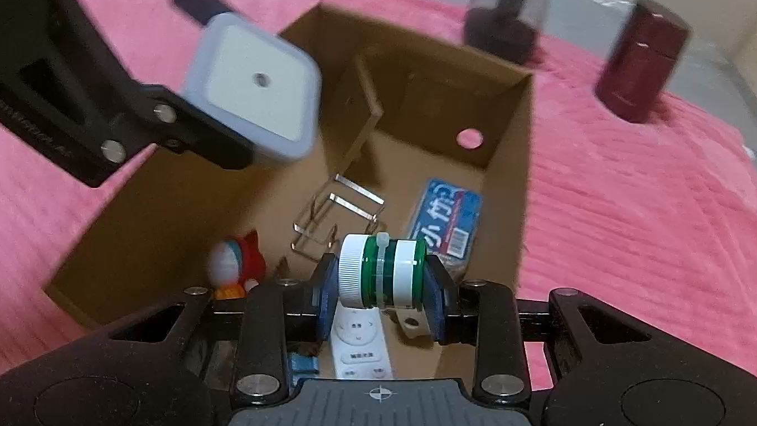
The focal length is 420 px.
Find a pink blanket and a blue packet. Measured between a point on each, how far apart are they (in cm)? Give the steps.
Pink blanket: pixel (631, 214), depth ~ 42.6 cm
Blue packet: pixel (445, 217), depth ~ 34.3 cm
Difference in the image plane ~ 24.4 cm
Depth difference = 42.6 - 34.3 = 8.3 cm
Total distance = sqrt(difference in the image plane**2 + depth difference**2) = sqrt(24.4**2 + 8.3**2) = 25.8 cm
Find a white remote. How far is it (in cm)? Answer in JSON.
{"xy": [361, 343], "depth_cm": 27.4}
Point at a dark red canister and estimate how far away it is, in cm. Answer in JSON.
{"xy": [643, 69], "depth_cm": 54.5}
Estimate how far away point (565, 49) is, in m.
0.72
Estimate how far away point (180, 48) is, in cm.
52.9
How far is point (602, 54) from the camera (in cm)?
77.6
